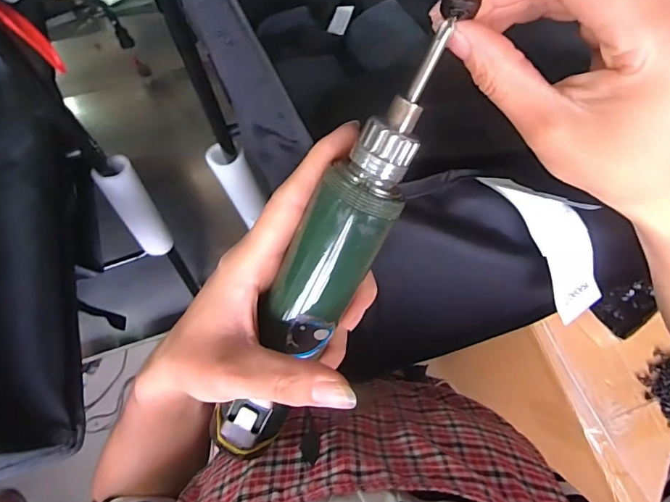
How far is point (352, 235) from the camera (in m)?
0.20
